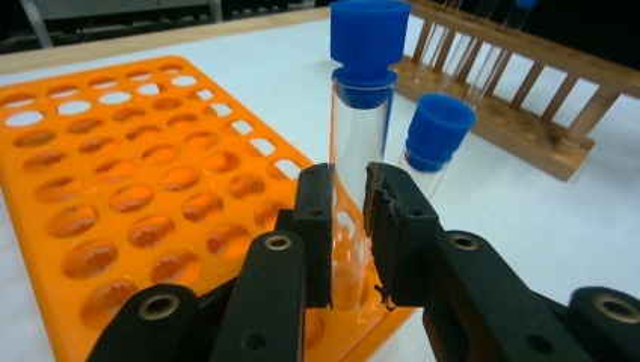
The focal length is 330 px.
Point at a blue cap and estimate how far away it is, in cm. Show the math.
Location: (443, 119)
Edge pixels: (410, 125), (460, 141)
Size in pixels = √((460 - 410)² + (141 - 125)²) = 52 px
True size ≈ 1.4 cm
Distance = focal length · true size / size in pixels = 330 · 1.4 / 52 = 8.9 cm
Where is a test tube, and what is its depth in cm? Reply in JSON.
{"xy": [367, 21], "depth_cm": 5.6}
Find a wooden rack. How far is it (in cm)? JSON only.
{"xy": [554, 147], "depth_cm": 28.4}
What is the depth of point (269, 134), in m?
0.189
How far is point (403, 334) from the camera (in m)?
0.163
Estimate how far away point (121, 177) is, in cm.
15.4
